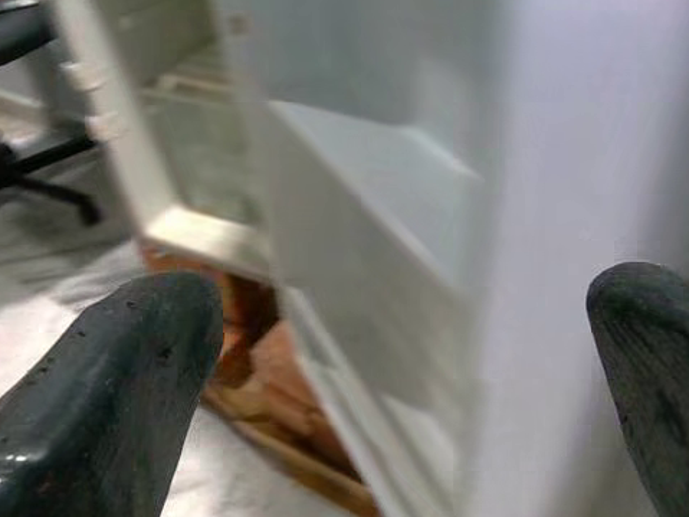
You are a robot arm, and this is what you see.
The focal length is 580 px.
Estimate depth: the spot at pixel x=196, y=284.

91 mm

Does the camera see the spot at pixel x=261, y=406 at a greater distance than the spot at pixel x=622, y=353?

Yes

what is distance between the spot at pixel x=530, y=360 and the spot at pixel x=311, y=123

251 mm

What's the camera depth reading for the spot at pixel x=265, y=347?

821 mm

how far away is the spot at pixel x=622, y=353 from the spot at pixel x=514, y=187

89 mm

